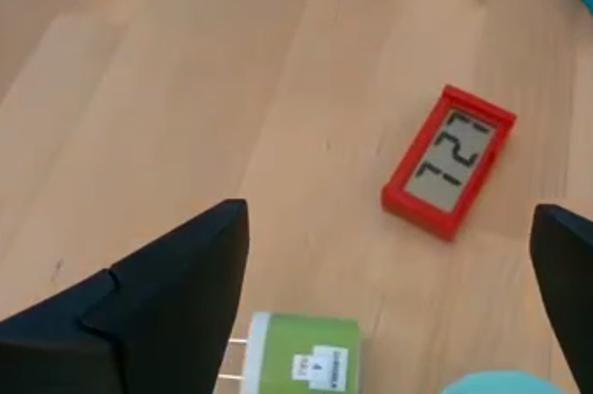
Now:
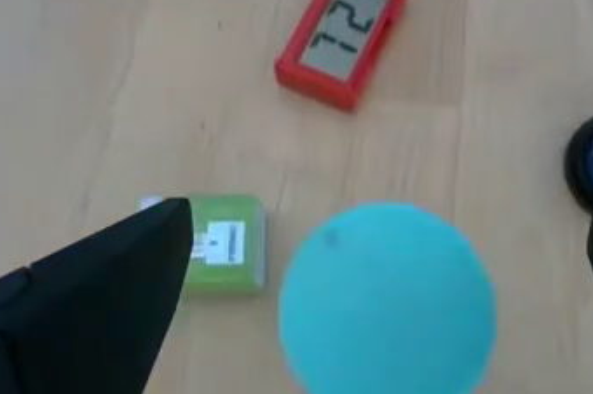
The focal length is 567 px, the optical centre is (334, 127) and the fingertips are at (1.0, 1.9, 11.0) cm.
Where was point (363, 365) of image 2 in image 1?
out of view
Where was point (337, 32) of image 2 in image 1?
[442, 163]
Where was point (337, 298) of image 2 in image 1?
out of view
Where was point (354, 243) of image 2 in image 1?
out of view
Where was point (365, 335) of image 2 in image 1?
out of view
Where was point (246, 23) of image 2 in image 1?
[354, 146]
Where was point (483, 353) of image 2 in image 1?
out of view
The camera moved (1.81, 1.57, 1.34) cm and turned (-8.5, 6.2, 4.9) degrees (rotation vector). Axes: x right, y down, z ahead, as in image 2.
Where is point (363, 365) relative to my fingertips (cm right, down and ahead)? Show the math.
In image 1: out of view, so can't triangulate
Depth ≈ 10.7 cm
Right of the camera = (x − centre x) × depth ÷ focal length = (363 − 334) × 10.7 ÷ 567 = 0.5 cm
Down from the camera = (y − centre y) × depth ÷ focal length = (365 − 127) × 10.7 ÷ 567 = 4.5 cm
Offset = (right, down, depth) − fingertips = (0.5, 4.5, 10.7) − (1.0, 1.9, 11.0) = (-0.5, 2.6, -0.3) cm
Is that point where the fingertips would close? no
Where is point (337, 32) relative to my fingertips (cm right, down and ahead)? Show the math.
In image 1: (442, 163)
Lens distortion: small
Corrected for the turn = (442, 163) rotated by (8.5, -6.2, -4.9) degrees = (379, 72)
Parallax in x = 379 − 337 = 42 px
Pixels from centre = 379 − 334 = 45 px
Depth = (focal length × move right − pixels from centre × move ahead) ÷ parallax = (567 × 1.81 − 45 × 1.34) ÷ 42 = (1026.27 − 60.3) ÷ 42 = 965.97 ÷ 42 = 23.0 cm
Right of the camera = (x − centre x) × depth ÷ focal length = (337 − 334) × 23.0 ÷ 567 = 0.1 cm
Down from the camera = (y − centre y) × depth ÷ focal length = (32 − 127) × 23.0 ÷ 567 = -3.9 cm
Offset = (right, down, depth) − fingertips = (0.1, -3.9, 23.0) − (1.0, 1.9, 11.0) = (-0.9, -5.8, 12.0) cm
Is that point where the fingertips would close? no
